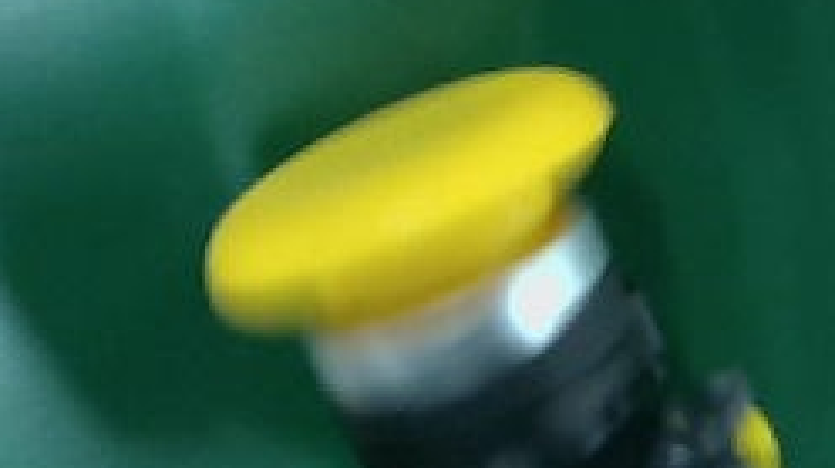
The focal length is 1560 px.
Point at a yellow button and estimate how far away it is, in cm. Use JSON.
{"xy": [429, 193], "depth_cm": 14.1}
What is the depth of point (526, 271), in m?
0.14
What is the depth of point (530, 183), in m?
0.14
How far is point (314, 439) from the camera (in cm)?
16.8
